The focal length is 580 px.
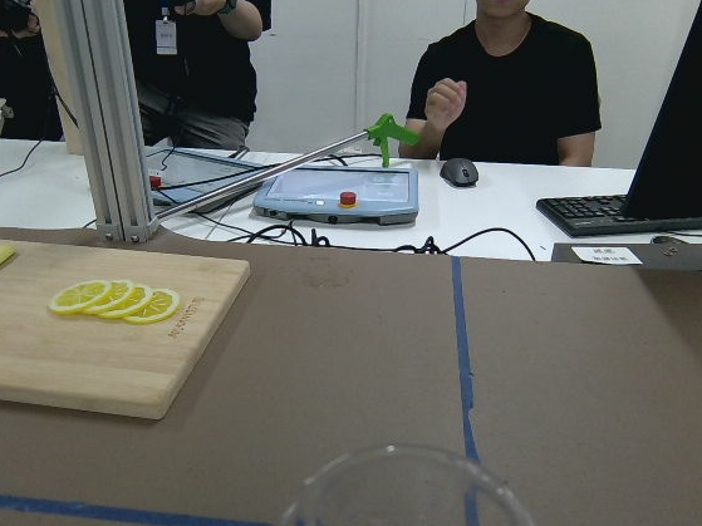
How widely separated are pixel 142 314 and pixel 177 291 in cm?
4.9

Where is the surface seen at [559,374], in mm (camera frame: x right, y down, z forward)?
(183, 98, 509)

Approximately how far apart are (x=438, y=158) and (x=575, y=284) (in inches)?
34.15

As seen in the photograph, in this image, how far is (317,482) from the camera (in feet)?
1.268

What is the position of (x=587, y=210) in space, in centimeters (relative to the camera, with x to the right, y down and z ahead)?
(42.9, -9.6, 105.8)

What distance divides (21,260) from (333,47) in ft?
6.622

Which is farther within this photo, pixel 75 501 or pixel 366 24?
pixel 366 24

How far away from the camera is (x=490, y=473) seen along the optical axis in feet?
1.333

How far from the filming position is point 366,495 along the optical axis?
14.48 inches

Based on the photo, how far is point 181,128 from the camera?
5.385 ft

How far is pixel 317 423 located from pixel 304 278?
0.229 m

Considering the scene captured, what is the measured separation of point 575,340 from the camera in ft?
1.816

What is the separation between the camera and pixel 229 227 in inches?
39.39

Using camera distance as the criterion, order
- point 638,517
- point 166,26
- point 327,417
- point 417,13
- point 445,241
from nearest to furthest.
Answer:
point 638,517 < point 327,417 < point 445,241 < point 166,26 < point 417,13

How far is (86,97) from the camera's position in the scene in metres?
0.625

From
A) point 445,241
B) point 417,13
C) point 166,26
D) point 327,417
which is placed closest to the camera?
point 327,417

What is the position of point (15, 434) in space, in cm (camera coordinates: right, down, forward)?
(-25.2, 12.9, 43.3)

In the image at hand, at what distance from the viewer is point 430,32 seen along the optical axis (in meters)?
2.367

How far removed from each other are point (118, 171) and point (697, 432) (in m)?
0.621

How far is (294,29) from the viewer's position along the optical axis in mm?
2401

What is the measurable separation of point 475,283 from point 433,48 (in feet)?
3.370

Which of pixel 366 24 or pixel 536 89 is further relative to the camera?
pixel 366 24
